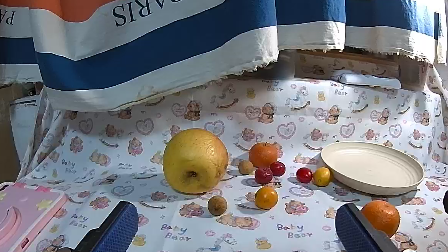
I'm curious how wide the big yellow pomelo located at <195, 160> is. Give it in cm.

Edge to edge, the big yellow pomelo located at <195, 160> spans 8.7 cm.

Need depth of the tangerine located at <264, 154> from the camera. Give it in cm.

The photo places the tangerine located at <264, 154> at a depth of 39.1 cm.

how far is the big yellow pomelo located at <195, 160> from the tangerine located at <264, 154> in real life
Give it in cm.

The distance from the tangerine located at <264, 154> to the big yellow pomelo located at <195, 160> is 14.4 cm.

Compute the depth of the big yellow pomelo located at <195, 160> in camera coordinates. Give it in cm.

The big yellow pomelo located at <195, 160> appears at a camera distance of 28.4 cm.

